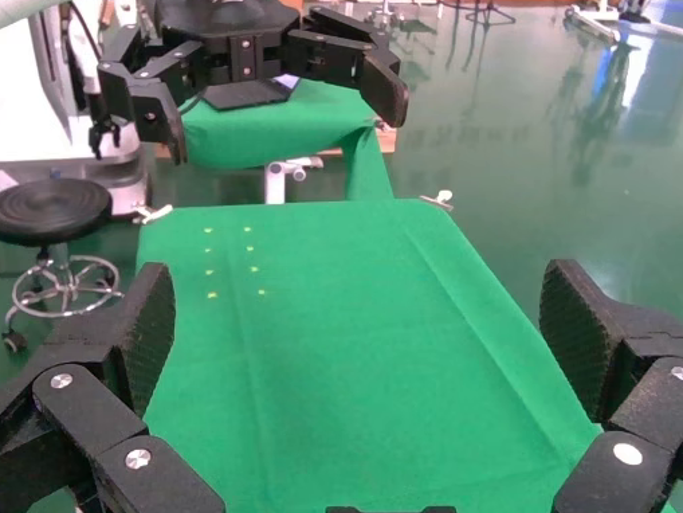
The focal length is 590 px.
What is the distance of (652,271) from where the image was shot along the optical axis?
1.918 meters

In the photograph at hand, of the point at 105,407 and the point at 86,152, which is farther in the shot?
the point at 86,152

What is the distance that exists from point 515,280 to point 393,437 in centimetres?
132.0

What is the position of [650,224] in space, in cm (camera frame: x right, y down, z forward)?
(111.8, -11.5, 214.9)

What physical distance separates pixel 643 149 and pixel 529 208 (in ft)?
2.776

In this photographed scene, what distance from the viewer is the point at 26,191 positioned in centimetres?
139.9

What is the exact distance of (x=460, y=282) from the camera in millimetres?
884

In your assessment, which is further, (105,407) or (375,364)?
(375,364)

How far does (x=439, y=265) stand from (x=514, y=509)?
0.407 metres

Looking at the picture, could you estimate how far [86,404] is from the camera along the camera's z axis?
93 millimetres

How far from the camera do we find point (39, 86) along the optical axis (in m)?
1.700

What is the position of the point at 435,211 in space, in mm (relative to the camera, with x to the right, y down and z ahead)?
(166, -80, 1049)

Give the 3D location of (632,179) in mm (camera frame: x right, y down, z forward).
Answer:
(1194, -318, 2428)

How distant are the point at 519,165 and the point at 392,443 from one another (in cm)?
208.8

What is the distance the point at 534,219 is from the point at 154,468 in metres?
2.207

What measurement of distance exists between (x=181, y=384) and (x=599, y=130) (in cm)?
267.7

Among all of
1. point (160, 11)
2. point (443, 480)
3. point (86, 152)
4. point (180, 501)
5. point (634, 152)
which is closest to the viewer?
point (180, 501)

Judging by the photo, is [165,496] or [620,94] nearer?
[165,496]

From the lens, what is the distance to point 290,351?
0.750 m

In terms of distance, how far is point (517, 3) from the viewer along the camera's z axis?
192.43 inches

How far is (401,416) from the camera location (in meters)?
0.673

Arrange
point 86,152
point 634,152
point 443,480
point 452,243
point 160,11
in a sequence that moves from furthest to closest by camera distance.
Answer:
point 634,152 → point 86,152 → point 452,243 → point 443,480 → point 160,11

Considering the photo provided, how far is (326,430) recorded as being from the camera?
2.135ft
